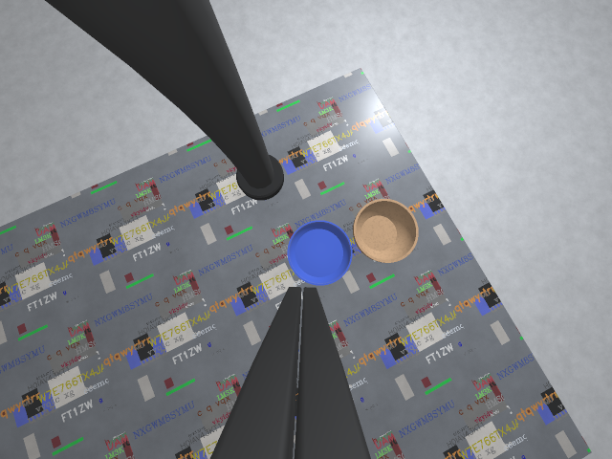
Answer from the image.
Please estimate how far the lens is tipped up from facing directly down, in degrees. Around 9°.
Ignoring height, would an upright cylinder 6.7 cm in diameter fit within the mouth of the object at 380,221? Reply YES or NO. YES.
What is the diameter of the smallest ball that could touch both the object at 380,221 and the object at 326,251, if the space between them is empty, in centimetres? Around 0.8 cm.
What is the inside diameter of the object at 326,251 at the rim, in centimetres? Around 11.1 cm.
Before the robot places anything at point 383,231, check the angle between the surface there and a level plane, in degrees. Around 0°.
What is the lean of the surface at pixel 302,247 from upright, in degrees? Around 90°.
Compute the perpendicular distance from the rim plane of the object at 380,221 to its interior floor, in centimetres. Around 3.8 cm.
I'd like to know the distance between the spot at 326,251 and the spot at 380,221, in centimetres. Around 11.7 cm.
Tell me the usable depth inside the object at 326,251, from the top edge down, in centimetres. Around 2.0 cm.
